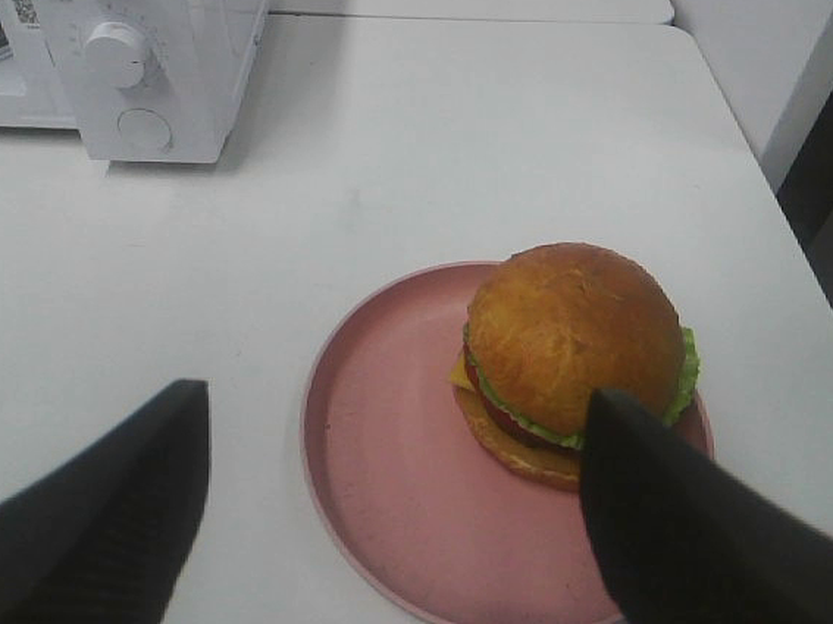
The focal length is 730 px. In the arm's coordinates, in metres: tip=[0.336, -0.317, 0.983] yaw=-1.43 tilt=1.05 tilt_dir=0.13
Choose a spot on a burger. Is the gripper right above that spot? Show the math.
Burger: at (576, 361)
Where the gripper would land: below the picture
Offset right in the picture ≈ 0.082 m
Offset up in the picture ≈ 0.110 m
Picture right, in the arm's axes = (cos(yaw), sin(yaw)) = (cos(-1.43), sin(-1.43)) = (0.140, -0.990)
Picture up, in the arm's axes = (-sin(yaw), cos(yaw)) = (0.990, 0.140)
Move = offset right × picture right + offset up × picture up = 0.082 × (0.140, -0.990) + 0.110 × (0.990, 0.140) = (0.120, -0.066) m
Goal = tip + move = (0.336, -0.317) + (0.120, -0.066) = (0.456, -0.383) m
Length of the move = √(0.120² + (-0.066)²) = 0.137 m
Lined up (within 0.02 m)? 0.137 ≥ 0.02, so no
